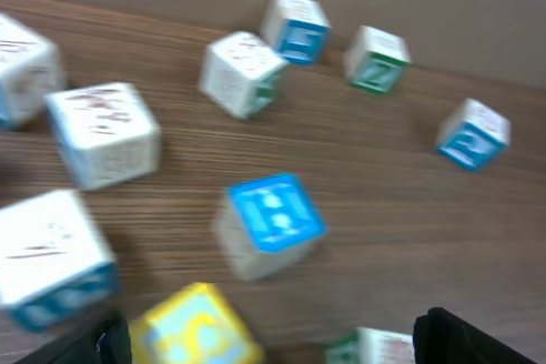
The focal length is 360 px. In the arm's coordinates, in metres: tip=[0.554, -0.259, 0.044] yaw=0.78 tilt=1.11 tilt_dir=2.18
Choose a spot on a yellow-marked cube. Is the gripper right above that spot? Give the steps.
Yellow-marked cube: pixel (194, 344)
Where the gripper would land: (254, 346)
Error right in the picture ≈ -0.018 m
Error up in the picture ≈ -0.001 m
Picture right, in the arm's axes = (cos(yaw), sin(yaw)) = (cos(0.78), sin(0.78)) = (0.711, 0.703)
Picture up, in the arm's axes = (-sin(yaw), cos(yaw)) = (-0.703, 0.711)
Move = error right × picture right + error up × picture up = -0.018 × (0.711, 0.703) + (-0.001) × (-0.703, 0.711) = (-0.012, -0.013) m
Target = tip + move = (0.554, -0.259) + (-0.012, -0.013) = (0.542, -0.272) m
Distance to move = √((-0.012)² + (-0.013)²) = 0.018 m
Lined up (within 0.02 m)? 0.018 < 0.02, so yes
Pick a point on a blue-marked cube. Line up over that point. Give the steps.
Blue-marked cube: pixel (272, 222)
Where the gripper would land: (254, 346)
Error right in the picture ≈ 0.005 m
Error up in the picture ≈ 0.045 m
Picture right, in the arm's axes = (cos(yaw), sin(yaw)) = (cos(0.78), sin(0.78)) = (0.711, 0.703)
Picture up, in the arm's axes = (-sin(yaw), cos(yaw)) = (-0.703, 0.711)
Move = error right × picture right + error up × picture up = 0.005 × (0.711, 0.703) + 0.045 × (-0.703, 0.711) = (-0.028, 0.036) m
Target = tip + move = (0.554, -0.259) + (-0.028, 0.036) = (0.526, -0.223) m
Distance to move = √((-0.028)² + 0.036²) = 0.046 m
Already lined up (within 0.02 m)? 0.046 ≥ 0.02, so no
